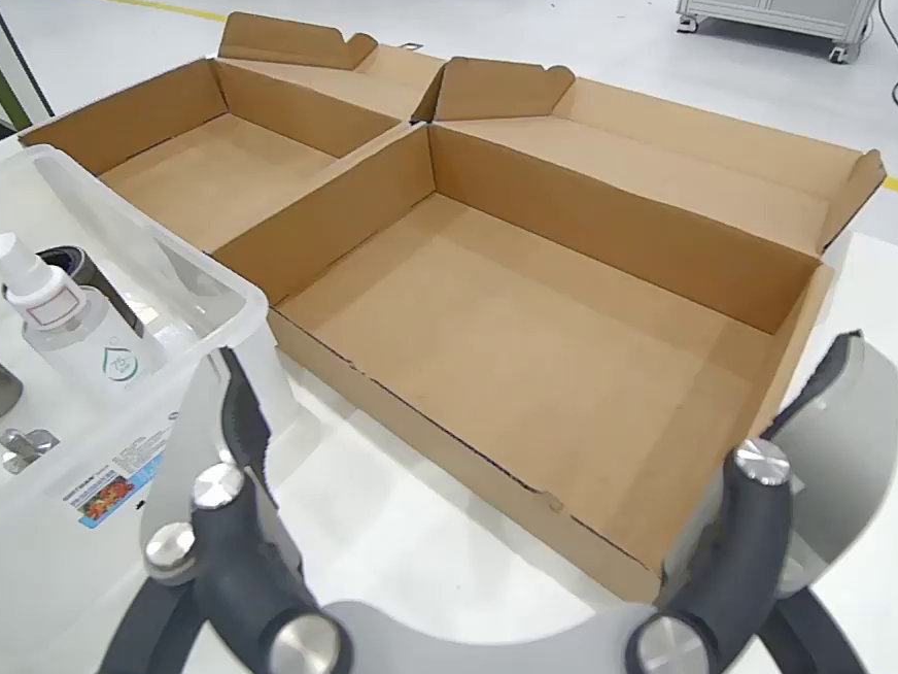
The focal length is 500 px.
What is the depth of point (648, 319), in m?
0.351
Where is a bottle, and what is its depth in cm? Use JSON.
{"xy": [72, 326], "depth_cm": 23.5}
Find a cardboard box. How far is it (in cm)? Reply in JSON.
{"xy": [566, 284], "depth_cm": 37.7}
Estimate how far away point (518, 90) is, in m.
0.502
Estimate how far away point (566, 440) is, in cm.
28.9
